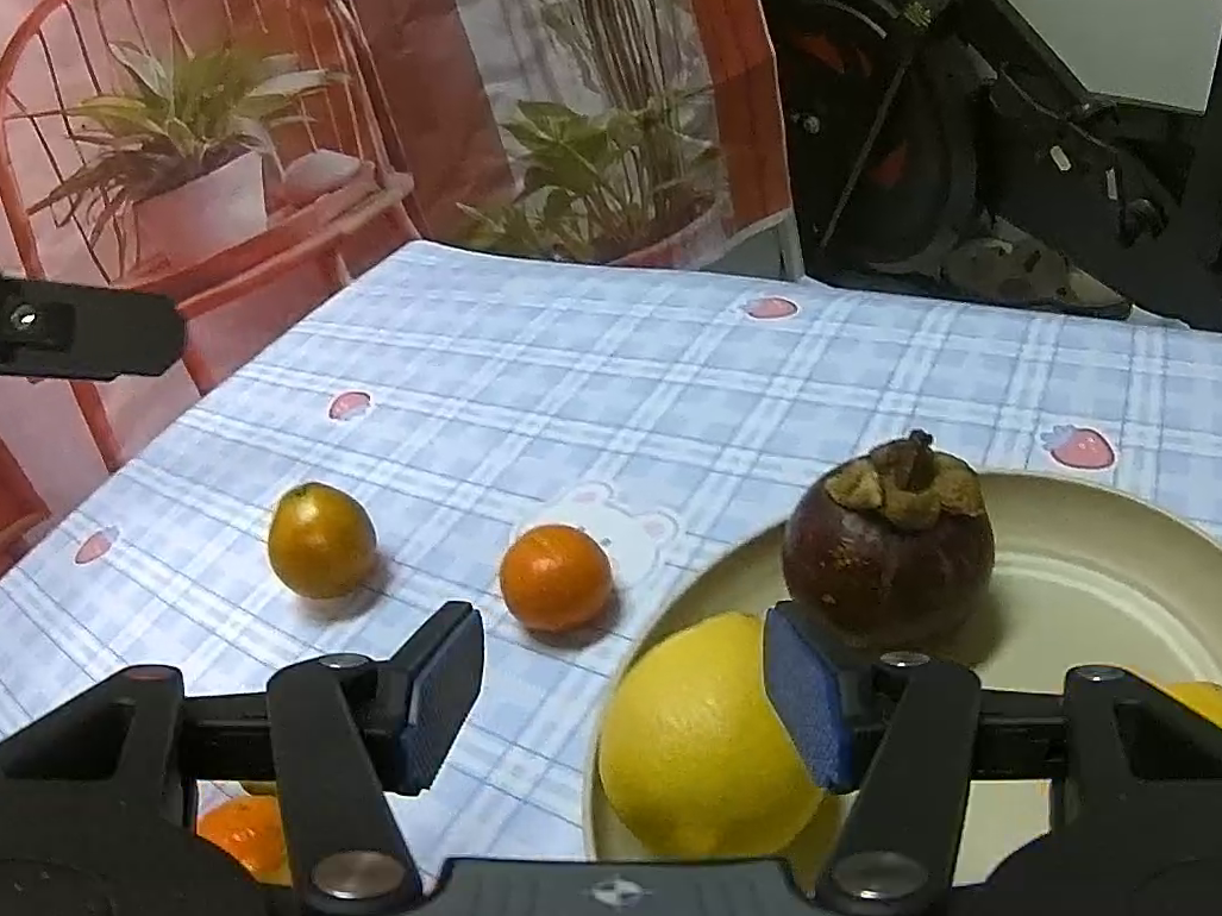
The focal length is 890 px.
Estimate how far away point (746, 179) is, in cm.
113.3
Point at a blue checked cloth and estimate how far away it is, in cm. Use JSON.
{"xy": [481, 396], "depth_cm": 42.6}
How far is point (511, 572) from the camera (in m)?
0.284
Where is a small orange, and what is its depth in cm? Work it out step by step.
Position in the image: (553, 573)
Opposite edges: (501, 591), (609, 564)
Apparent size = sqrt((609 - 501)^2 + (591 - 564)^2) = 111 px
Actual size: about 3.6 cm
Depth = focal length * actual size / apparent size = 890 * 3.6 / 111 = 28.9 cm
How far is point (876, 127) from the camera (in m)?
1.092
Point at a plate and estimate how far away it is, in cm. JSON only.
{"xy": [1096, 573], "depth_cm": 23.5}
